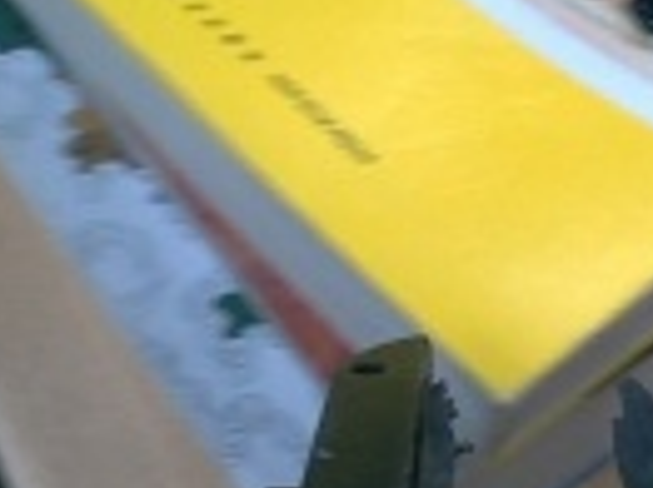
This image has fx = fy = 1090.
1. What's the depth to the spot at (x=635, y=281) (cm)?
Approximately 11.9cm.
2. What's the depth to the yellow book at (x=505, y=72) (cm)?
Approximately 14.0cm.
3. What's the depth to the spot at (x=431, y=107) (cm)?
Approximately 13.7cm.
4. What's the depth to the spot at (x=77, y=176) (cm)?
Approximately 17.4cm.
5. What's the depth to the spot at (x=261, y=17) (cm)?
Approximately 15.0cm.
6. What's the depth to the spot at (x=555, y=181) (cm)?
Approximately 12.8cm.
